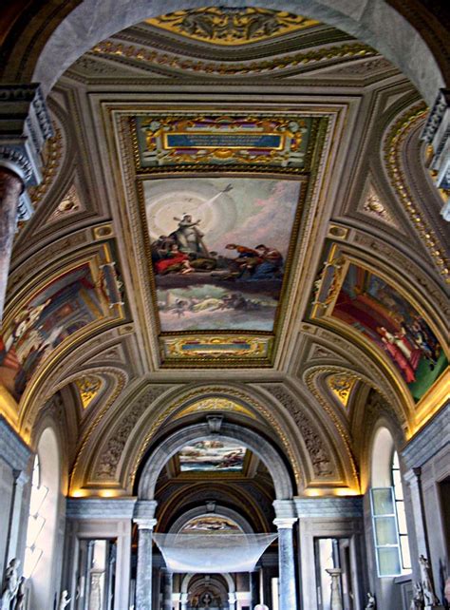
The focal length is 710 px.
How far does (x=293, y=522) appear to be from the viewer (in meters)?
17.2

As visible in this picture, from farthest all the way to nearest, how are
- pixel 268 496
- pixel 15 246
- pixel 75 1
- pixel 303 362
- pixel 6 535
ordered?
1. pixel 268 496
2. pixel 303 362
3. pixel 6 535
4. pixel 15 246
5. pixel 75 1

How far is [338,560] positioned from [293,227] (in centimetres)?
1075

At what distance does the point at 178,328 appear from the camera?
14.6m

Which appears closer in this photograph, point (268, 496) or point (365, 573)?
point (365, 573)

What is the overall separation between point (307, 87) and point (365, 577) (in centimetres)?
1189

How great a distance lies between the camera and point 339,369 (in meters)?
15.1

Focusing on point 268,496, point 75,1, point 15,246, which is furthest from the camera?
point 268,496

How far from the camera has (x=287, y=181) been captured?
9977 millimetres

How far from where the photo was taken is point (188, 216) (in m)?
10.8

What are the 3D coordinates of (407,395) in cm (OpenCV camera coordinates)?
(334, 166, 1300)

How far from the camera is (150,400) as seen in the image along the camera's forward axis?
17203mm

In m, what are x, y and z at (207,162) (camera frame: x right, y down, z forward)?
(-0.24, -1.96, 9.73)

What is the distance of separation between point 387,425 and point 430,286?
524 centimetres

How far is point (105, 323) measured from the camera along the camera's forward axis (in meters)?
13.3

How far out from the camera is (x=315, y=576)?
650 inches

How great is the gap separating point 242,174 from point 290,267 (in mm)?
2649

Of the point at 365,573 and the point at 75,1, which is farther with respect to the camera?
the point at 365,573

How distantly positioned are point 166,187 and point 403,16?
486 centimetres

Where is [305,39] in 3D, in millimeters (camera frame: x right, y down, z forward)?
(876, -2898, 7766)

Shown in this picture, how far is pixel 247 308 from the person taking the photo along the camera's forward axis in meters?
13.8

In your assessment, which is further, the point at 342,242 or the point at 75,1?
the point at 342,242

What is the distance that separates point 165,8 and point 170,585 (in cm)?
2505
